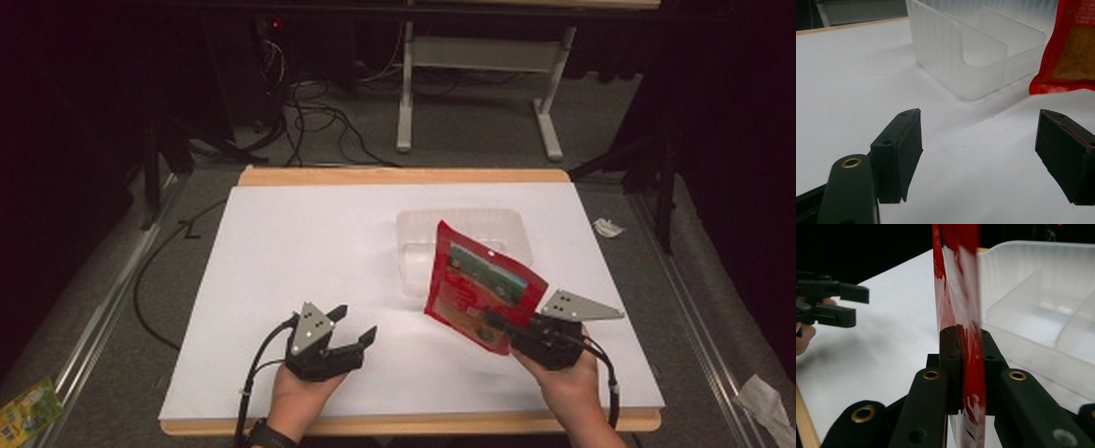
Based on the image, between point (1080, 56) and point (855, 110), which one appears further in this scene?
point (855, 110)

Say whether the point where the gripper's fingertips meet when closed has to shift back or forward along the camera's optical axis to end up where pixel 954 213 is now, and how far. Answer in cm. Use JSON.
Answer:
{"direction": "forward", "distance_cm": 3.9}

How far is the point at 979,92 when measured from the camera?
241 millimetres

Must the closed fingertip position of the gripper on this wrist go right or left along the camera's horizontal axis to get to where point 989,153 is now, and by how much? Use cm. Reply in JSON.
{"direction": "right", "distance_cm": 2.5}

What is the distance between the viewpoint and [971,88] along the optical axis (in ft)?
0.76

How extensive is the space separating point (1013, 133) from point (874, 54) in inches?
9.50

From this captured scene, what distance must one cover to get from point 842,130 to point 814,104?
0.06 metres

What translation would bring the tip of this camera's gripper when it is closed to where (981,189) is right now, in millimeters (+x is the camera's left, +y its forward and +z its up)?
(-12, 53, -56)

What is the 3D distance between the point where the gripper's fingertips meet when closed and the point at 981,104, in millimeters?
137

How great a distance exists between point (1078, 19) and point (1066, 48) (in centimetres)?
2.5

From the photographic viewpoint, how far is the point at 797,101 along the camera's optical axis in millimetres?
238

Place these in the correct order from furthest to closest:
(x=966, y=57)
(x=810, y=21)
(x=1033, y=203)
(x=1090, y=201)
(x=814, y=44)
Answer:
(x=810, y=21)
(x=814, y=44)
(x=966, y=57)
(x=1033, y=203)
(x=1090, y=201)

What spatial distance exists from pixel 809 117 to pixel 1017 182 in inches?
8.49

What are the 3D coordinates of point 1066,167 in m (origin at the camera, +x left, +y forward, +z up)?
(-0.047, 0.075, -0.021)

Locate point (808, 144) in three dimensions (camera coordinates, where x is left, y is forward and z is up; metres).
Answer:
(0.126, 0.195, -0.030)

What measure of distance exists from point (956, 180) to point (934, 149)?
0.04 m

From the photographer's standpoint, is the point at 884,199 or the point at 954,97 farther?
the point at 954,97

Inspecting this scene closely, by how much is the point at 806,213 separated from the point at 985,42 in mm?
238

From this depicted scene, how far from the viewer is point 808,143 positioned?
0.20 meters

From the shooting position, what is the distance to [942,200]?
159 mm

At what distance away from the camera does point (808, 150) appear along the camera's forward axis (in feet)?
0.62

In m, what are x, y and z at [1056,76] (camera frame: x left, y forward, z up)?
(-0.110, 0.193, 0.036)

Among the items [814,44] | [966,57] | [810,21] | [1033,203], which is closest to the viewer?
[1033,203]

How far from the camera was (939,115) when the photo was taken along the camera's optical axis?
0.23 metres

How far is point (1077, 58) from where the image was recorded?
18.0 cm

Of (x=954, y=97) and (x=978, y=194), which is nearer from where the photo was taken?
(x=978, y=194)

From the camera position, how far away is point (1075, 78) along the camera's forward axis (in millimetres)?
194
